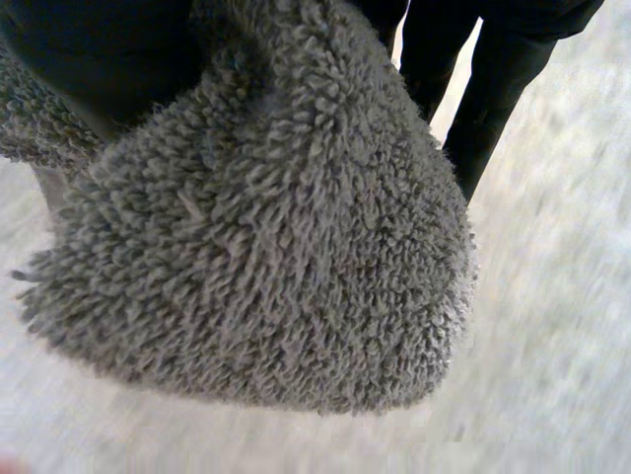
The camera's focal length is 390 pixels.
Q1. Determine whether pixel (49, 413) is located at a distance greater than 600 mm from the camera.
A. No
B. Yes
A1. A. No

Q2. From the camera, how far is pixel (615, 390)?
A. 446 mm
B. 1764 mm
C. 887 mm
D. 224 mm
A2. A. 446 mm

Q3. How far does pixel (394, 440) lie from the point of view of this shot?
A. 743 mm
B. 423 mm
A3. B. 423 mm

Q4. Does pixel (89, 404) fall at a range of less than 1000 mm from the camera?
A. No
B. Yes
A4. B. Yes

Q5. depth from camera for pixel (491, 289)
A. 808 mm
B. 480 mm
A5. B. 480 mm

Q6. Estimate how far from the lens pixel (487, 443) is.
A. 425 mm
B. 791 mm
A6. A. 425 mm

Q7. Distance of pixel (545, 415) from camera < 200 mm?
A. No
B. Yes
A7. A. No

Q8. Distance, pixel (394, 440) to pixel (89, 404)?
A. 171 mm
B. 241 mm
C. 339 mm
D. 121 mm
A8. C. 339 mm

